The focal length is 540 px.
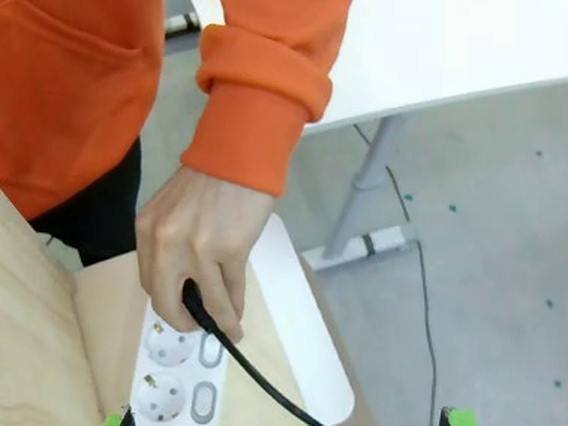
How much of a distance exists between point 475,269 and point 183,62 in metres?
1.132

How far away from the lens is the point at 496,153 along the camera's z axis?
1.704m

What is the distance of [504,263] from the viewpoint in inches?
60.30

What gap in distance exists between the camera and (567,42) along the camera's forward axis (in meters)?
0.729

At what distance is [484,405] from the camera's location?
4.390 ft

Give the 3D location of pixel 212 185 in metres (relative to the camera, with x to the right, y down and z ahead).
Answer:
(-0.046, -0.018, 0.345)

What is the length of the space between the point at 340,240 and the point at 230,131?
102.9 cm

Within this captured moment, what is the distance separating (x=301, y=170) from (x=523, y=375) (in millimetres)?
878

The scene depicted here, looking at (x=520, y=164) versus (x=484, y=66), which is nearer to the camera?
(x=484, y=66)

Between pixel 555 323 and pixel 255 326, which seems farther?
pixel 555 323

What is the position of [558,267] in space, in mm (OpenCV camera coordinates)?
(856, 153, 1544)

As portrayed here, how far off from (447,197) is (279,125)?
1.361 meters

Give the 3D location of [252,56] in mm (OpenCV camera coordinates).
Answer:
(-20, -100, 336)

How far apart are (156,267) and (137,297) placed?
4.95 inches

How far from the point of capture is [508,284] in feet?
4.928

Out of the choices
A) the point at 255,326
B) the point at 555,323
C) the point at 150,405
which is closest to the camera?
the point at 150,405

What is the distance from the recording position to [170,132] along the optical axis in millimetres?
1617

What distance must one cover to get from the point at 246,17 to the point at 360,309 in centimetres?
117.9

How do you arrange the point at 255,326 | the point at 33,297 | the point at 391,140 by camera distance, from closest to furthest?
1. the point at 33,297
2. the point at 255,326
3. the point at 391,140

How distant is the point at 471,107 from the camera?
1.780 m

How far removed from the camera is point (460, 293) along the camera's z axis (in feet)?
4.842

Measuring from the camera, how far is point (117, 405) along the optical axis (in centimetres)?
40.9
